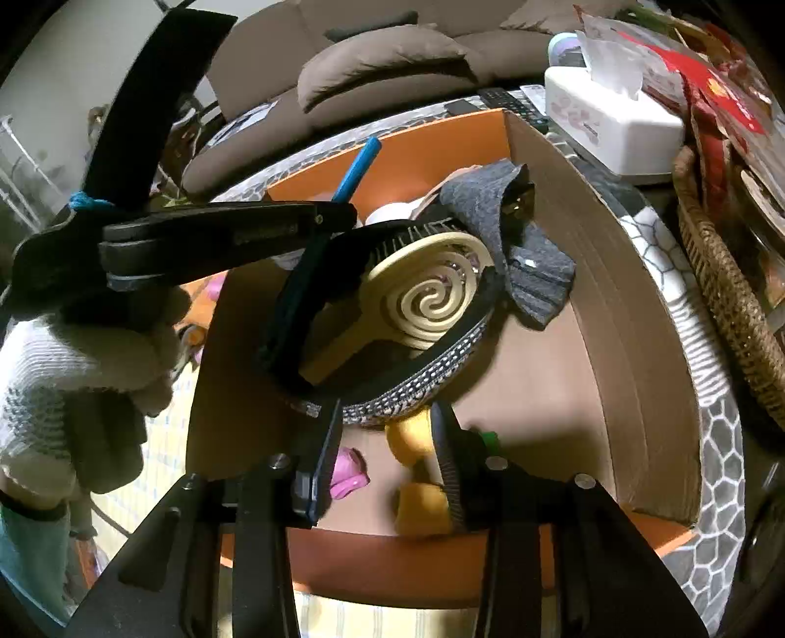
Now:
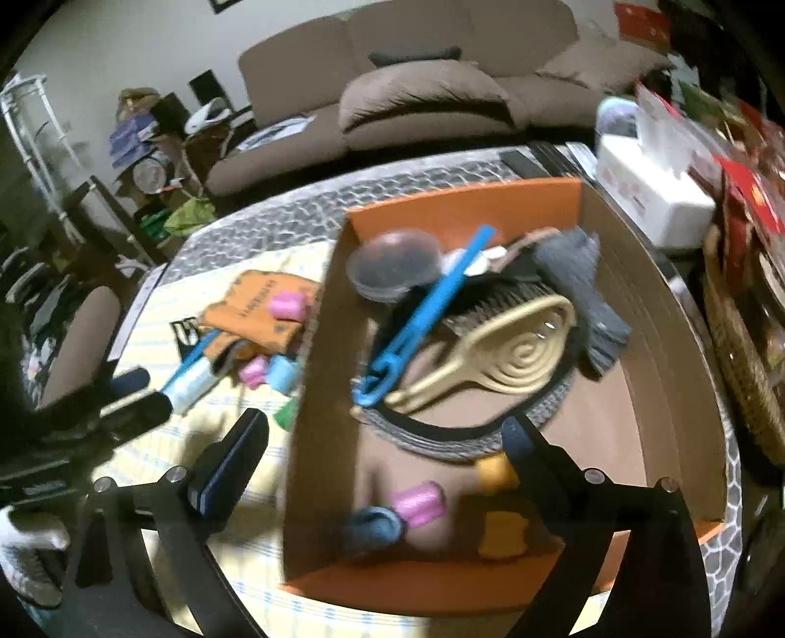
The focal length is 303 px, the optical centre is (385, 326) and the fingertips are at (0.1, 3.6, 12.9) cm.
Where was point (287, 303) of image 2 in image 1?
[221, 285]
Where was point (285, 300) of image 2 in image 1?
[219, 283]
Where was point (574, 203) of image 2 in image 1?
[502, 135]
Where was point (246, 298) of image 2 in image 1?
[194, 287]
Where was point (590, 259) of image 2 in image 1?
[498, 187]
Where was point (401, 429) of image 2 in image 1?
[300, 397]
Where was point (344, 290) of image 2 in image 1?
[262, 265]
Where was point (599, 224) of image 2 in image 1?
[530, 153]
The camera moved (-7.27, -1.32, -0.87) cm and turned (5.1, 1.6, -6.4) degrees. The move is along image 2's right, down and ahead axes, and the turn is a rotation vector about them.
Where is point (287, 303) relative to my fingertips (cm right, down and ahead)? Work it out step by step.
In image 1: (221, 285)
Lens distortion: too large to triangulate
Depth by eye ≈ 27.2 cm
Right of the camera ≈ -9.1 cm
Down from the camera ≈ -2.1 cm
From the fingertips = (right, down, depth) - fingertips = (-9.1, -2.1, 27.2) - (0.1, 3.6, 12.9) = (-9.2, -5.7, 14.3) cm
Between the fingers? no
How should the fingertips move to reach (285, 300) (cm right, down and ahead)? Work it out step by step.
In image 1: (219, 283)
Lens distortion: too large to triangulate
Depth by eye ≈ 27.4 cm
Right of the camera ≈ -9.4 cm
Down from the camera ≈ -2.4 cm
From the fingertips = (right, down, depth) - fingertips = (-9.4, -2.4, 27.4) - (0.1, 3.6, 12.9) = (-9.5, -6.0, 14.5) cm
Between the fingers? no
